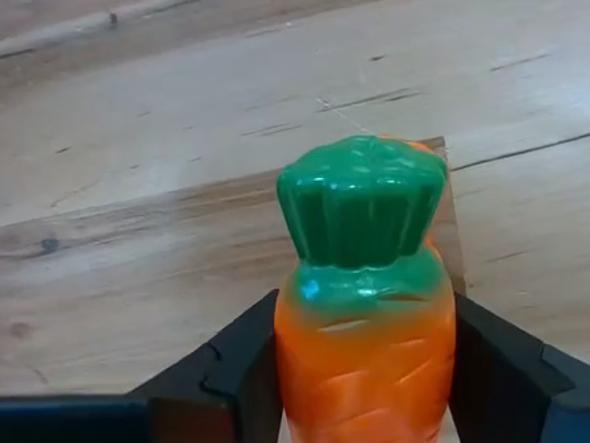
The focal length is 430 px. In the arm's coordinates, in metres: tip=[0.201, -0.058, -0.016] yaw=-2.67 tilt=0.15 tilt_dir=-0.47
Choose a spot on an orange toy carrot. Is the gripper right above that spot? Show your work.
Orange toy carrot: pixel (365, 372)
Where the gripper would land: (369, 311)
Gap right in the picture ≈ -0.001 m
Gap up in the picture ≈ 0.003 m
Picture right, in the arm's axes = (cos(yaw), sin(yaw)) = (cos(-2.67), sin(-2.67)) = (-0.891, -0.454)
Picture up, in the arm's axes = (-sin(yaw), cos(yaw)) = (0.454, -0.891)
Move = gap right × picture right + gap up × picture up = -0.001 × (-0.891, -0.454) + 0.003 × (0.454, -0.891) = (0.002, -0.002) m
Target = tip + move = (0.201, -0.058) + (0.002, -0.002) = (0.203, -0.060) m
Length of the move = √(0.002² + (-0.002)²) = 0.003 m
Lined up (within 0.02 m)? 0.003 < 0.02, so yes
